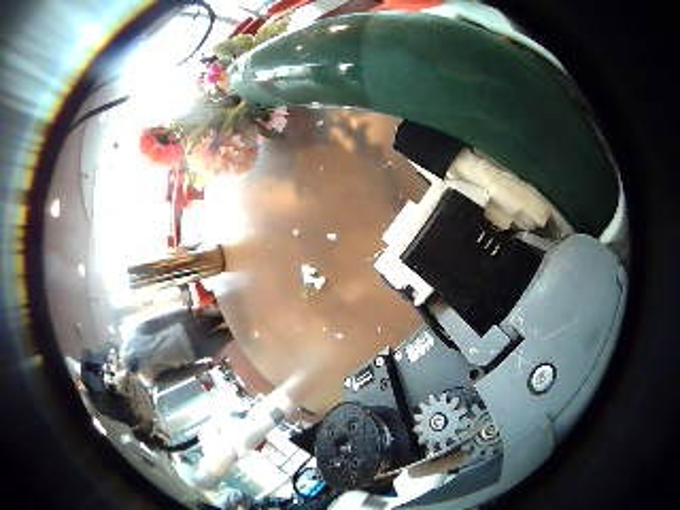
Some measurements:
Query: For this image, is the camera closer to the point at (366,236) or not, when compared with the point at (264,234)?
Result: Yes
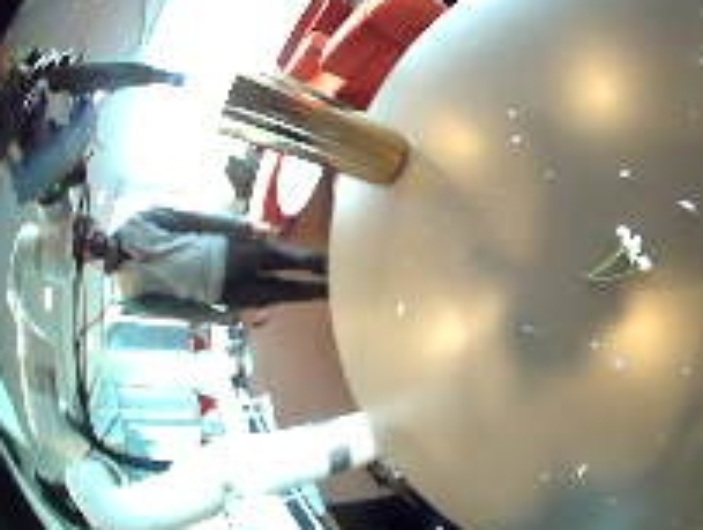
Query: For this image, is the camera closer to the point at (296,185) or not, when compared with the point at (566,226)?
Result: No
